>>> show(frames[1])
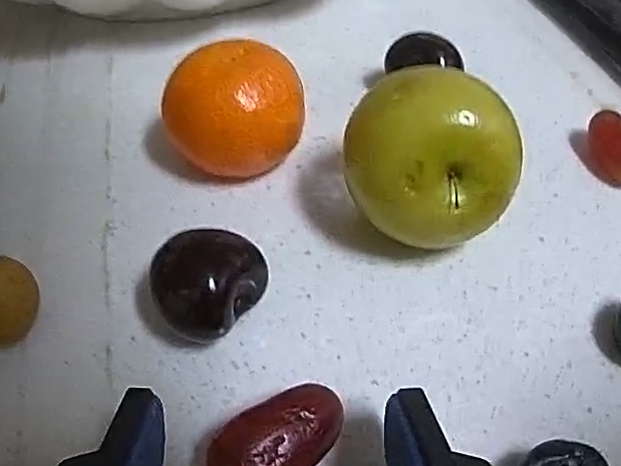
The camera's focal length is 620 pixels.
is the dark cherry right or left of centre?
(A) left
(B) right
A
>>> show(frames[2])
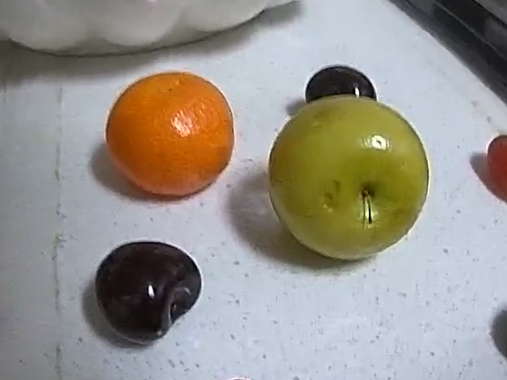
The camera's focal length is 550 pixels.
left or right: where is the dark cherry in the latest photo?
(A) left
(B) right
A
